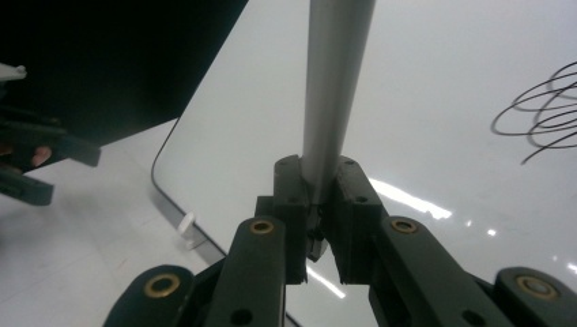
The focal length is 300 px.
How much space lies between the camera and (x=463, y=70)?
0.657ft

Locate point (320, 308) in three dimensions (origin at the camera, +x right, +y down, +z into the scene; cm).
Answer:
(2.2, 9.6, 19.5)

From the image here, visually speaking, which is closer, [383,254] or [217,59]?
[383,254]

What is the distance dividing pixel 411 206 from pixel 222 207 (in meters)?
0.166

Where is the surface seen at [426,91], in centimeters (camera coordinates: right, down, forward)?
(9.8, -5.0, 20.9)

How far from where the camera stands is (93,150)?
328 mm

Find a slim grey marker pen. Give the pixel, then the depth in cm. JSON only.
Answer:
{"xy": [336, 82], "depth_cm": 6.8}

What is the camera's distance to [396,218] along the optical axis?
0.075 meters

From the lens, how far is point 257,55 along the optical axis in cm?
33.2

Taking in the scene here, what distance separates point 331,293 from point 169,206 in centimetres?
24.5

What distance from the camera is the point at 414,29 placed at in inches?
9.18

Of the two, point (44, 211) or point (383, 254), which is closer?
point (383, 254)

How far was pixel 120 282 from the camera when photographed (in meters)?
0.277

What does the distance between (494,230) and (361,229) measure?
0.411ft

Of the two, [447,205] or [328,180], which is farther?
[447,205]

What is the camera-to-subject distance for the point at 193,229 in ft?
0.970

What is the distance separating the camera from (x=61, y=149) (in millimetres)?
319

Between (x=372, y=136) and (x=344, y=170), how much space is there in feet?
0.438
